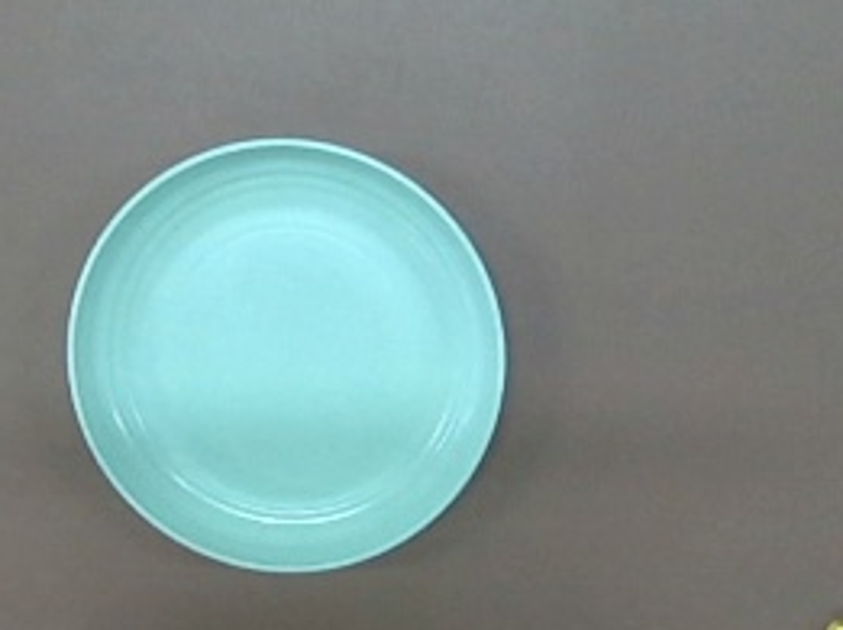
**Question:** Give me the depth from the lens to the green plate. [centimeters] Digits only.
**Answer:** 58

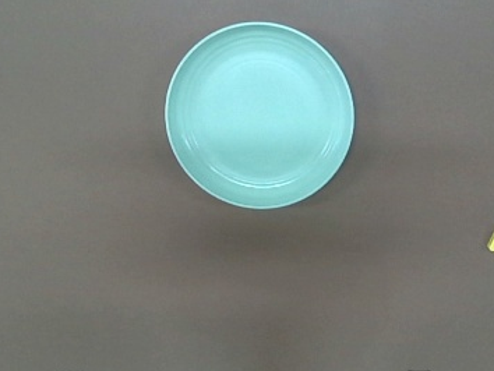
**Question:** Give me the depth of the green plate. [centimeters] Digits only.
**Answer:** 59

